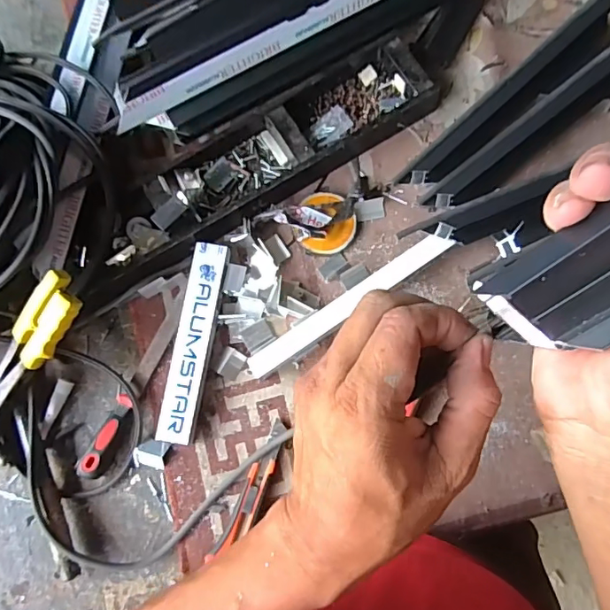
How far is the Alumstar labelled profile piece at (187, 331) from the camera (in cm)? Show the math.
Endpoints: (214, 244), (172, 445)
Actual size ≈ 25.3 cm
Size in pixels = √((214 - 172)² + (445 - 244)²) = 205 px
Focal length ≈ 520 px
Distance = focal length × actual size / size in pixels = 520 × 25.3 / 205 = 64.2 cm
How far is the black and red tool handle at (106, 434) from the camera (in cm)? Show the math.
Endpoints: (130, 398), (83, 479)
Actual size ≈ 11.4 cm
Size in pixels = √((130 - 83)² + (479 - 398)²) = 94 px
Distance = focal length × actual size / size in pixels = 520 × 11.4 / 94 = 63.1 cm
